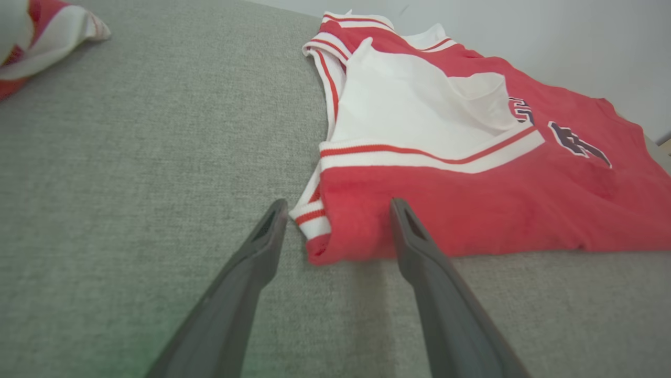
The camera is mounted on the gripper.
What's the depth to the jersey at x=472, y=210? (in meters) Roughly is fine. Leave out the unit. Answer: 0.13
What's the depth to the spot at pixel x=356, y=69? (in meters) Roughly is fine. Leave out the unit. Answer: 0.18
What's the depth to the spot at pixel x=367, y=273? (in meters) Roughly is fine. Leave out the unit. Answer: 0.11
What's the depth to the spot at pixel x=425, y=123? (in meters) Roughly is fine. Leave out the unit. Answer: 0.16
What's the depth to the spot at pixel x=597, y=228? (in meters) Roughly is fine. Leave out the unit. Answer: 0.15
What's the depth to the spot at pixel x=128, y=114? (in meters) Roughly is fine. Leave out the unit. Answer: 0.12
